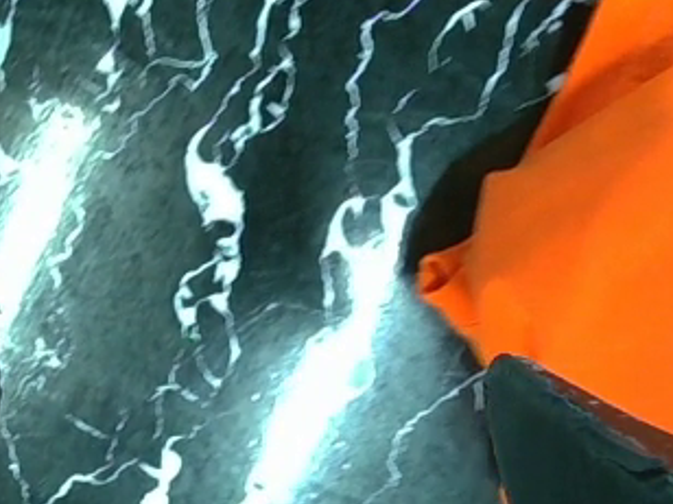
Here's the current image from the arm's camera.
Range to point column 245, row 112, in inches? roughly 11.3 inches
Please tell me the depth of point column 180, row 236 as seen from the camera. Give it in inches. roughly 11.3 inches
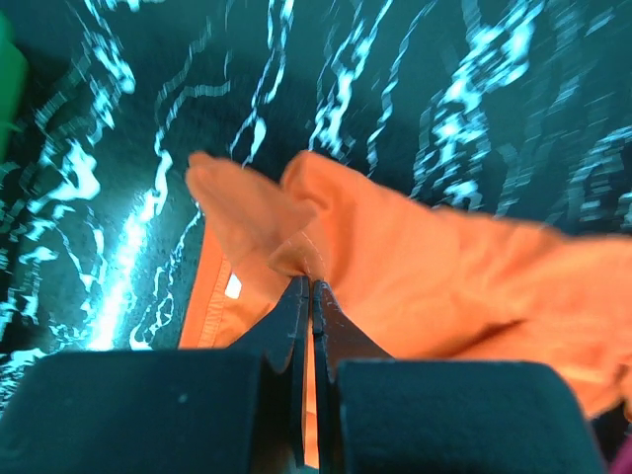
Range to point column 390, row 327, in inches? roughly 12.7 inches
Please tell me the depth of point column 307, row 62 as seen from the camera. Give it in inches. roughly 11.6 inches
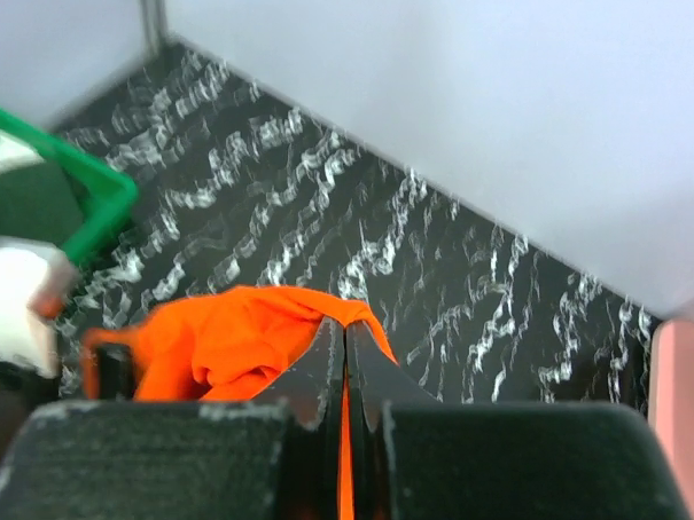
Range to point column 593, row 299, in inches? roughly 30.4 inches
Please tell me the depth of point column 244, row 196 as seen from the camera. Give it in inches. roughly 26.9 inches
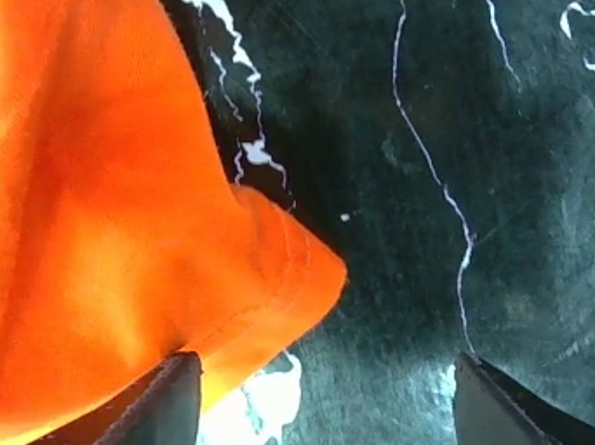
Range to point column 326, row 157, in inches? roughly 6.0 inches
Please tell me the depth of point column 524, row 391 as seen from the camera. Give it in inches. roughly 4.5 inches
